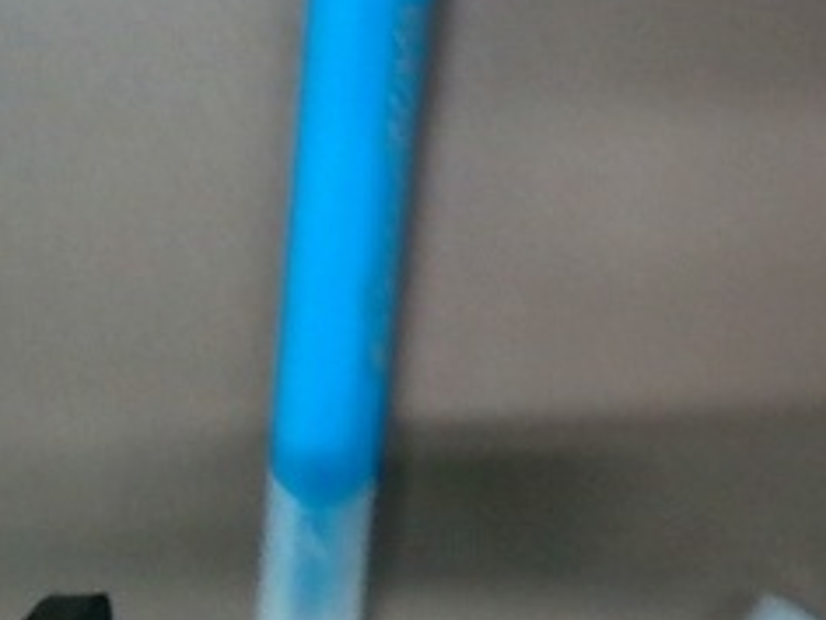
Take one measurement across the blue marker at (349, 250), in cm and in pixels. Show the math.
Real span ≈ 1.5 cm
Endpoints: (289, 246), (401, 255)
Apparent span = √((401 − 289)² + (255 − 246)²) = 112 px
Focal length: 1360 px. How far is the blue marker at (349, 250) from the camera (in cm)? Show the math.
Depth = focal length × real span / apparent span = 1360 × 1.5 / 112 = 18.2 cm
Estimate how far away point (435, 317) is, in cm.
19.7
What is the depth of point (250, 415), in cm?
20.3
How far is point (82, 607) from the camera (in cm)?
14.3
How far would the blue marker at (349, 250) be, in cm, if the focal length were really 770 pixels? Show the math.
Depth = focal length × real span / apparent span = 770 × 1.5 / 112 = 10.3 cm
